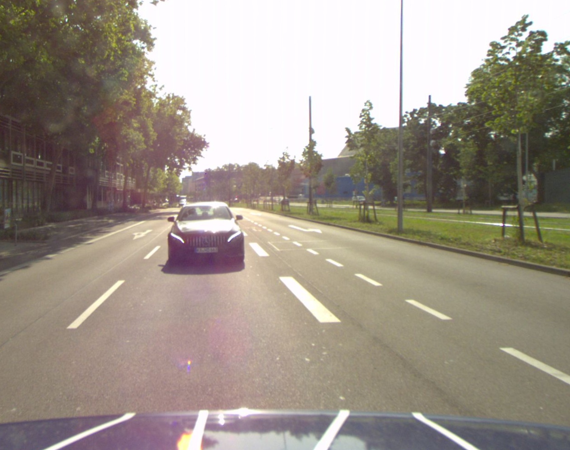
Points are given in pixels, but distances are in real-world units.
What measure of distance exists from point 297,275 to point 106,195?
179 ft

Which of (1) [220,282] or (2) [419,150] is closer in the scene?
(1) [220,282]

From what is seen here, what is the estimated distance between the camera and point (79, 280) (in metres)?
8.24

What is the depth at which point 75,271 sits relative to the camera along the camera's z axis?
30.9 feet

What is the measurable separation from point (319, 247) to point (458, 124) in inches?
2333

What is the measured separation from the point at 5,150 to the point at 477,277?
118 feet

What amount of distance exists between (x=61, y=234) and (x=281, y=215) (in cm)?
1810

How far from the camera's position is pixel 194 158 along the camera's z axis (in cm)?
5650

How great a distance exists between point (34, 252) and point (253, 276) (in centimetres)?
926

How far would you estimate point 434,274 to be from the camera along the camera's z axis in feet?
30.1

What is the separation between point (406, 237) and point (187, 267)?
8.51 metres

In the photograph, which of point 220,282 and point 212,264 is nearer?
point 220,282

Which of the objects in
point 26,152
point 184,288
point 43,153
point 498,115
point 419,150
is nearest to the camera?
point 184,288

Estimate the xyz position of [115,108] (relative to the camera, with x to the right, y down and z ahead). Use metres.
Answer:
(-8.15, -5.52, 18.35)

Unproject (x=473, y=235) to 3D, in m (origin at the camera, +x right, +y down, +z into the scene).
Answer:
(6.40, 0.33, 16.51)

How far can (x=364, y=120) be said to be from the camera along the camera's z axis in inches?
829

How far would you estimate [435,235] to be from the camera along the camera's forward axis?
52.5 ft

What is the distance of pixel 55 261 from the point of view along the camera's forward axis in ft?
36.6

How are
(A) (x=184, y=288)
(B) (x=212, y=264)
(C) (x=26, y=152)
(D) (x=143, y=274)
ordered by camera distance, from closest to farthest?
(A) (x=184, y=288), (D) (x=143, y=274), (B) (x=212, y=264), (C) (x=26, y=152)

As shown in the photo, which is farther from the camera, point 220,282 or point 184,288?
point 220,282

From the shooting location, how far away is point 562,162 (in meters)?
63.3

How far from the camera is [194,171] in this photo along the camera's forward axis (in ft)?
196

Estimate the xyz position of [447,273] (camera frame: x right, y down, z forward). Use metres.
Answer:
(3.13, 0.96, 9.35)
